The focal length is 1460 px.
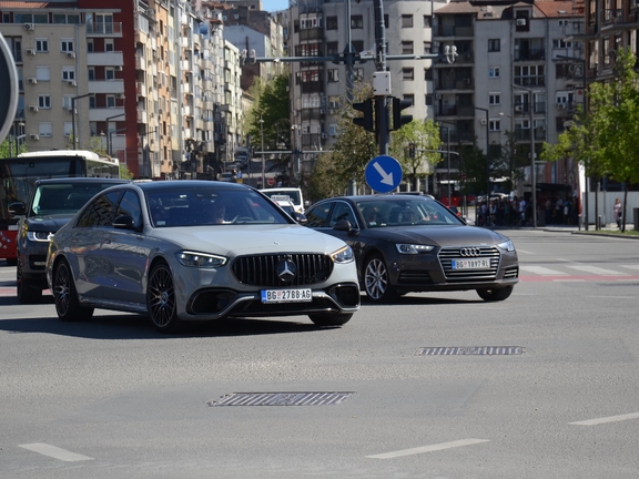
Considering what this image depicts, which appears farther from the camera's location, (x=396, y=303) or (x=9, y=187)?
(x=9, y=187)

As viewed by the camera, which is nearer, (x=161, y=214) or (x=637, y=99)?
(x=161, y=214)

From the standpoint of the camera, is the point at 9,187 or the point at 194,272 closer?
the point at 194,272

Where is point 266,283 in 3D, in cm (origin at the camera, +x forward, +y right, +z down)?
(1452, -53, 44)

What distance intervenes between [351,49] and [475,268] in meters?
19.6

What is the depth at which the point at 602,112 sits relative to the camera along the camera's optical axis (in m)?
69.7

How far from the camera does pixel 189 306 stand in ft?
47.3

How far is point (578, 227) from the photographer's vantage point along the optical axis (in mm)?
75907

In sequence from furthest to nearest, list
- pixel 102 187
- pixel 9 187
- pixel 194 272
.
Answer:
pixel 9 187
pixel 102 187
pixel 194 272

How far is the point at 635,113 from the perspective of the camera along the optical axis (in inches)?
2445

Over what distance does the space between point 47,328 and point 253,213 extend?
265 cm

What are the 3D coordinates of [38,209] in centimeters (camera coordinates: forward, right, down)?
(2492, -482, -52)

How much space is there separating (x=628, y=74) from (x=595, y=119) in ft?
22.7

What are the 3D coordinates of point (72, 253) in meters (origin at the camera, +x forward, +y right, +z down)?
(17.14, -2.91, 0.16)

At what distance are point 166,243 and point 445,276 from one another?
5.53 metres

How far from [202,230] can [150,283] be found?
79cm

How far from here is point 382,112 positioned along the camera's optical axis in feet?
95.8

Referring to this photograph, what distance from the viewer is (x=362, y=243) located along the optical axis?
2052 cm

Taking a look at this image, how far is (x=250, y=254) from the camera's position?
14.4 metres

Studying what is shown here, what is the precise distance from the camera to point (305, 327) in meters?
15.7

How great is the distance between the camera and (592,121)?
73.8 m

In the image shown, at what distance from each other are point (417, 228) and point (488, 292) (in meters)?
1.32

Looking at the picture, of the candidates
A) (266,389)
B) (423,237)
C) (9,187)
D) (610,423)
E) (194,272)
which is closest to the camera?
(610,423)
